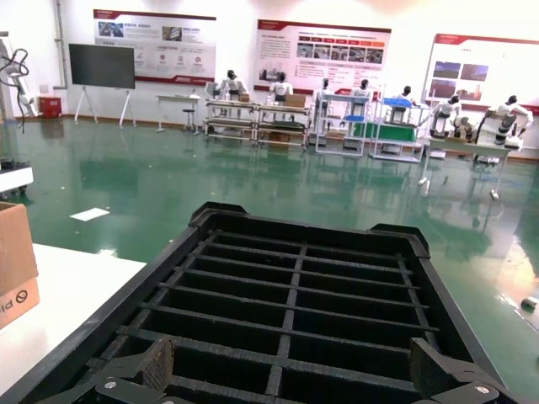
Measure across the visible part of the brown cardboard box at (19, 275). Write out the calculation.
True size ~ 16.5 cm
Opposite edges: (19, 204), (19, 316)
Apparent size = 316 - 204 = 112 px
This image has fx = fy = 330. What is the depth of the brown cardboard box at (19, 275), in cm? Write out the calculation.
Distance = focal length * true size / apparent size = 330 * 16.5 / 112 = 48.6 cm
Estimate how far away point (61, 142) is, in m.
4.92
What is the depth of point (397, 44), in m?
5.64
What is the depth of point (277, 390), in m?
0.26
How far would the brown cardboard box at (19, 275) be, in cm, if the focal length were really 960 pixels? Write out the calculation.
Distance = focal length * true size / apparent size = 960 * 16.5 / 112 = 141.4 cm
